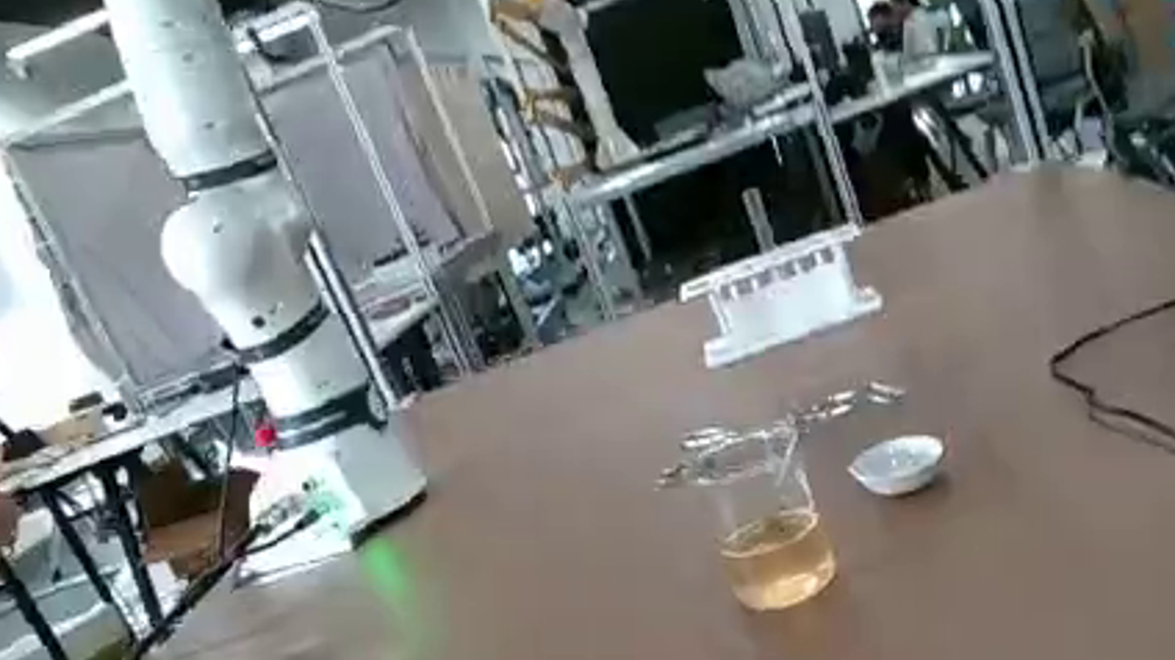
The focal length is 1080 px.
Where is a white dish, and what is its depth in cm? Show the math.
Location: (899, 467)
Edge pixels: (852, 465), (940, 465)
Size in pixels = 940 - 852 = 88 px
True size ≈ 6.6 cm
Distance from the camera = focal length · true size / size in pixels = 1080 · 6.6 / 88 = 81.0 cm
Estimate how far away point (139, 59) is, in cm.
105.9
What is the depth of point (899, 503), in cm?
76.5
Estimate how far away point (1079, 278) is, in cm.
108.2
